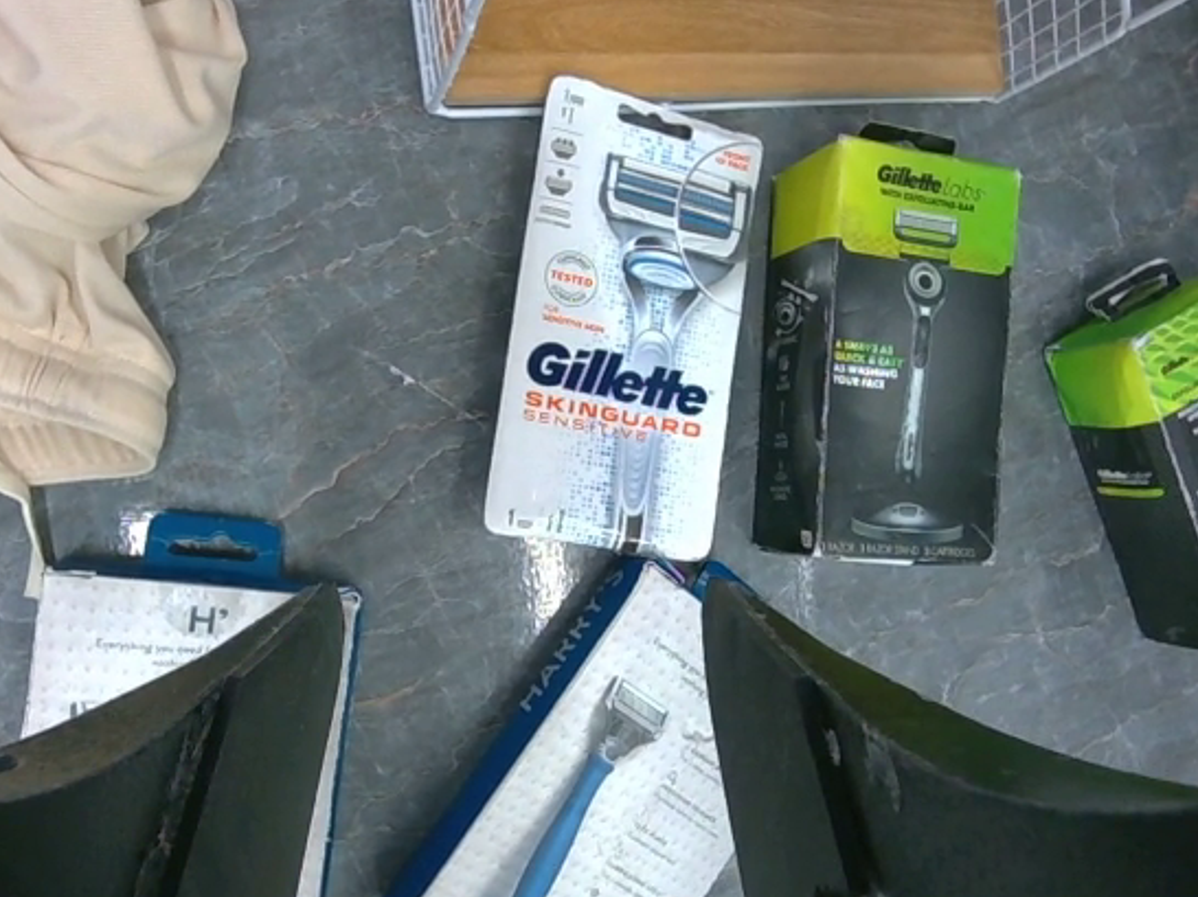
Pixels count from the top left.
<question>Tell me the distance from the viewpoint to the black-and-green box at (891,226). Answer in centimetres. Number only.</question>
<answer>37.4</answer>
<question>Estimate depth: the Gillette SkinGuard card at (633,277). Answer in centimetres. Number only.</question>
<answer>37.5</answer>
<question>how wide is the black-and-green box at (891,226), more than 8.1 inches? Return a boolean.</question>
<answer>False</answer>
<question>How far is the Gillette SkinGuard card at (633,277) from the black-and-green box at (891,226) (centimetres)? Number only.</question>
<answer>11.6</answer>
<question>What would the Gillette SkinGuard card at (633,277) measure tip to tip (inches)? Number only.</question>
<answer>7.7</answer>
